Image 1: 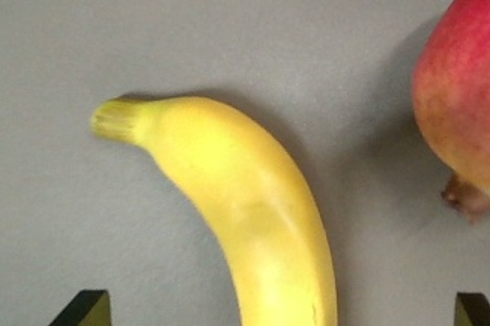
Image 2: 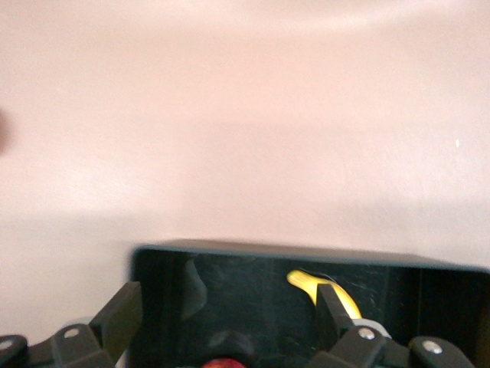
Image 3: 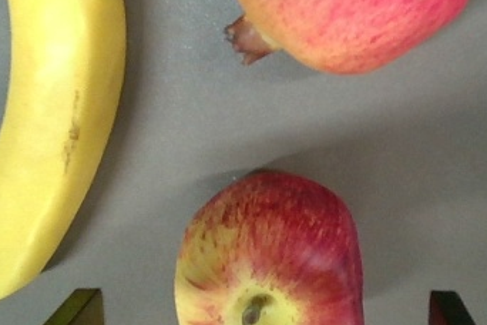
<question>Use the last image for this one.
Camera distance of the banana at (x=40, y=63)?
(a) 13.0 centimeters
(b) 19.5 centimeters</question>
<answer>b</answer>
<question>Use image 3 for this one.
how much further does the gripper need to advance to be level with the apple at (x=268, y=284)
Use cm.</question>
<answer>1.2 centimeters</answer>
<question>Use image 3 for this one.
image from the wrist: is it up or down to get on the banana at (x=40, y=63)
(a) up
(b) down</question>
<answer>a</answer>
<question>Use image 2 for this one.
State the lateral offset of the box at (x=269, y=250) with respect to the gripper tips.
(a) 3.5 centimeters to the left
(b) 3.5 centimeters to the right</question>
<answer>b</answer>
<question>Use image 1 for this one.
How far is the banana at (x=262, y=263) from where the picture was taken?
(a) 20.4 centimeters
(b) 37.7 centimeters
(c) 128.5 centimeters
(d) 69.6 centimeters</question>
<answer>a</answer>
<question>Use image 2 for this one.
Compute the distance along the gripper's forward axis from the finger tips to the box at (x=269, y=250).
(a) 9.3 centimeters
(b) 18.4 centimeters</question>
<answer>b</answer>
